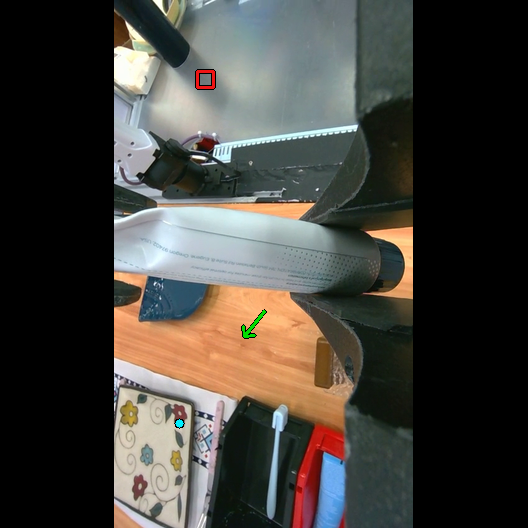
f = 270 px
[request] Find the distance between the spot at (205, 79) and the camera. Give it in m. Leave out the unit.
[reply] 0.620
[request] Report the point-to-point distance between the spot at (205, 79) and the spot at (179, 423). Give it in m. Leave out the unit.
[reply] 0.737
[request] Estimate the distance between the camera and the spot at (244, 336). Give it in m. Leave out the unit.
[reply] 0.479
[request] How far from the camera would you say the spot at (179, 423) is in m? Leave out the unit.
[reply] 0.497
